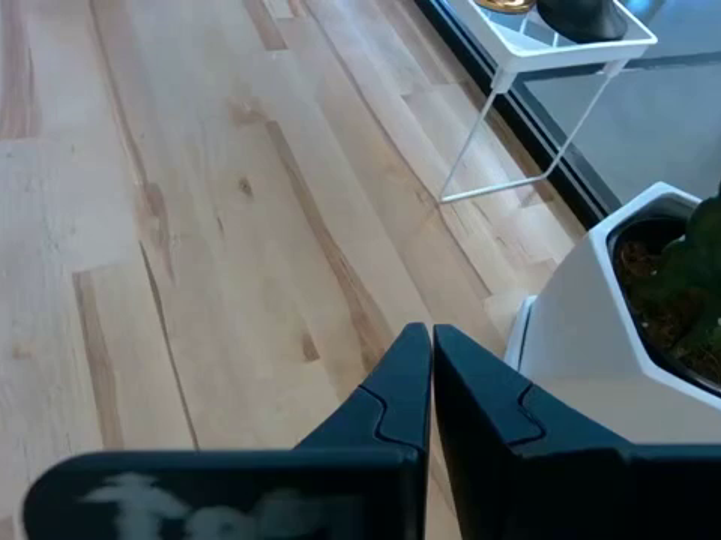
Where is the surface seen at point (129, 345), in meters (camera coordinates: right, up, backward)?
(-0.142, -0.047, -0.312)

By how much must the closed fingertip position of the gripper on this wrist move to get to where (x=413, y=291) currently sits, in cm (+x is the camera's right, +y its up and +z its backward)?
(2.3, 0.1, -26.0)

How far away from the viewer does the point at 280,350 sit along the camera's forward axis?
327 mm

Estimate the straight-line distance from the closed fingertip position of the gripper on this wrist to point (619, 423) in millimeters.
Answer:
197

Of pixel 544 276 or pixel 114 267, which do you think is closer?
pixel 114 267

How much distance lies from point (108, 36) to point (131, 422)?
36.0 centimetres

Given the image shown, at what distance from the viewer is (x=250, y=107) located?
17.39 inches

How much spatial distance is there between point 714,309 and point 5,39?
1.831ft

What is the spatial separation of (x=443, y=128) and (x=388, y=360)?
0.43m

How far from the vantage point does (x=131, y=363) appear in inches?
12.08

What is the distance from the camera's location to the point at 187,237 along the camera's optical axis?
14.19 inches

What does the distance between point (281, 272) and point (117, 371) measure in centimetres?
12.0

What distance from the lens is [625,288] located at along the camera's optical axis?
23.8 centimetres

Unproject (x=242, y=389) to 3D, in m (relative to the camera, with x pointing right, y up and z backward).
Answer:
(-0.072, -0.074, -0.309)

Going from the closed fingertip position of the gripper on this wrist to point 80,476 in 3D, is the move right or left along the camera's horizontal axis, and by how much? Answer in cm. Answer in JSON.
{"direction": "left", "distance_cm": 3.8}

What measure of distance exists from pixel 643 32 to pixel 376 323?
285mm

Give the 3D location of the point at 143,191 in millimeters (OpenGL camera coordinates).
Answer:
(-161, 59, -375)

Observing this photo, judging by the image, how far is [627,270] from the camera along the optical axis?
24.2 cm

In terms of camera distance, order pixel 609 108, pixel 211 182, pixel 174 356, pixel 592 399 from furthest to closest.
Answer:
pixel 609 108 → pixel 211 182 → pixel 174 356 → pixel 592 399

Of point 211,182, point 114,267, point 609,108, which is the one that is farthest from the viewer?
point 609,108

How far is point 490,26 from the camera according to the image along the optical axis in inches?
11.78

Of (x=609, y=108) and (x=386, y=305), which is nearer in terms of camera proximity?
(x=386, y=305)

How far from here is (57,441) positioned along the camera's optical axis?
278 millimetres

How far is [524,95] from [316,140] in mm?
229

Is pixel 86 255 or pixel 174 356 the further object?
pixel 86 255

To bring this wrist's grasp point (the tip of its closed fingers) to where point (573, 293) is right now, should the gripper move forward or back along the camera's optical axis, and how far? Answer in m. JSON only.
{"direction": "forward", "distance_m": 0.148}

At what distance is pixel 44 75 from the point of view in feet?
1.38
